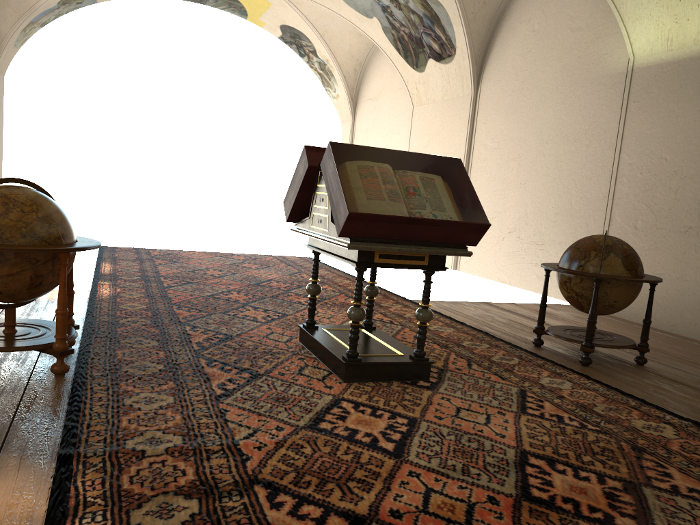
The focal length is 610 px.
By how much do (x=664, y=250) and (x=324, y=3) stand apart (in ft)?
39.6

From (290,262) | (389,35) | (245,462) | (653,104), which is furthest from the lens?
(389,35)

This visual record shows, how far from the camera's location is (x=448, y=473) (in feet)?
11.4

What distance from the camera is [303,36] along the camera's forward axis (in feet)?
66.1

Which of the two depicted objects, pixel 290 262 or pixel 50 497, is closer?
pixel 50 497

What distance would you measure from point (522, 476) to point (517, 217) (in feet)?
31.9

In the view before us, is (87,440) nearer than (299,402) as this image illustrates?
Yes

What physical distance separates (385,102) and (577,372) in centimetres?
1456

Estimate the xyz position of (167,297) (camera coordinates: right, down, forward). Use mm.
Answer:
(-2375, 291, 7871)

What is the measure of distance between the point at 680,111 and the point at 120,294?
8.37m

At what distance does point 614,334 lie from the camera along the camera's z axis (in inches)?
279

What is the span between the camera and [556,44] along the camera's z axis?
1172 centimetres

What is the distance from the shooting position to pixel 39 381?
14.5ft

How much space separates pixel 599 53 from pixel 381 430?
9263mm

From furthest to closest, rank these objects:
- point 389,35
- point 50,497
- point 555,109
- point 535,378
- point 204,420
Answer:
point 389,35 > point 555,109 > point 535,378 > point 204,420 > point 50,497

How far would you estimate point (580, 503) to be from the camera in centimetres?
327

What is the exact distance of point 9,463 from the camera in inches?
124

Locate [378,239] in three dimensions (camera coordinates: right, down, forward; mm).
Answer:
(222, -274, 4749)

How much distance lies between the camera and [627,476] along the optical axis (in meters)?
3.68

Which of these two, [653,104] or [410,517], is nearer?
[410,517]

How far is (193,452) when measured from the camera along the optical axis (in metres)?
3.43

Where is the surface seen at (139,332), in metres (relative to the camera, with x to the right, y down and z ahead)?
(-2.07, 0.57, 5.96)

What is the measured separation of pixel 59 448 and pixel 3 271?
1638mm
